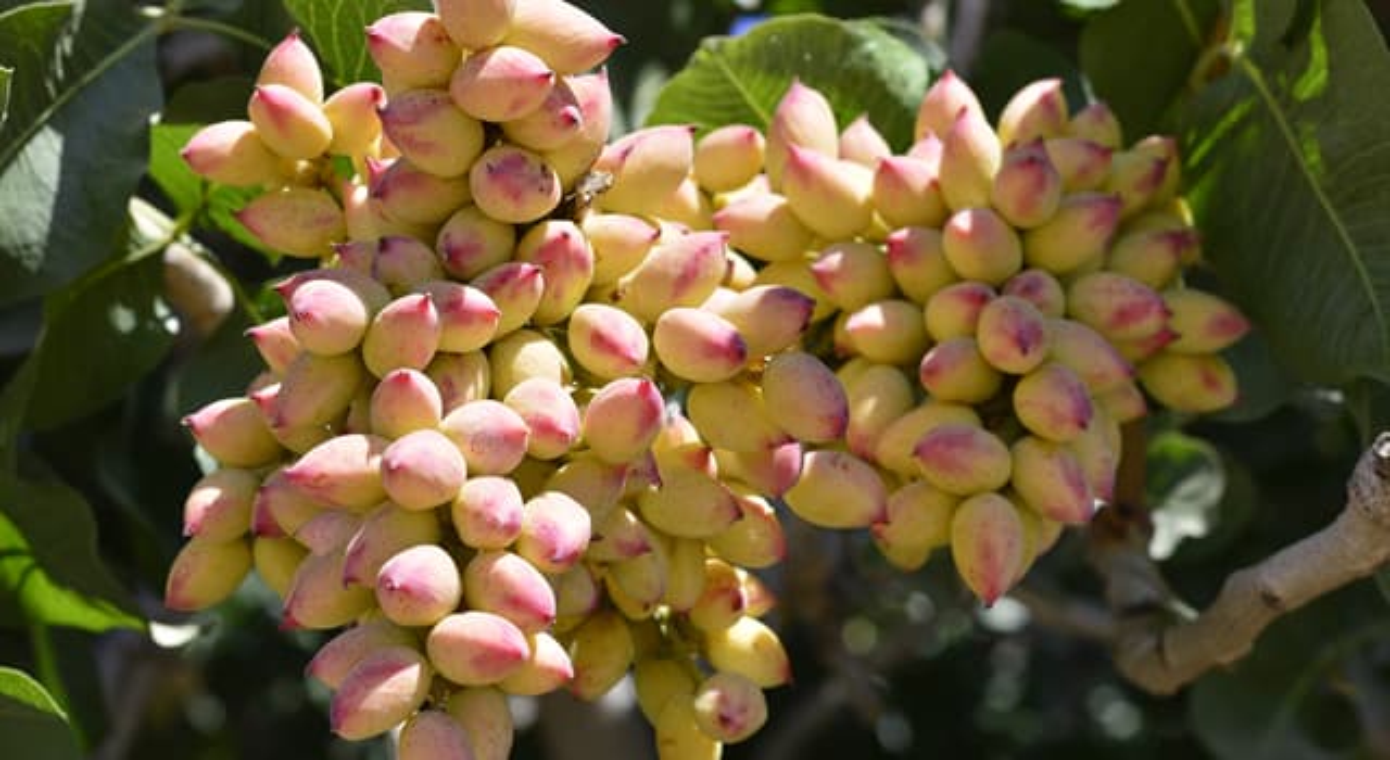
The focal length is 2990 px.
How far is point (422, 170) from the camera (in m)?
0.538
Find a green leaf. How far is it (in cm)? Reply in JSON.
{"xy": [809, 59], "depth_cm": 64.8}
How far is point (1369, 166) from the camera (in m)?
0.610
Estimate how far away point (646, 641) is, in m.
0.562
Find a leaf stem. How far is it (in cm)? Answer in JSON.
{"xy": [213, 29], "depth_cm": 63.4}
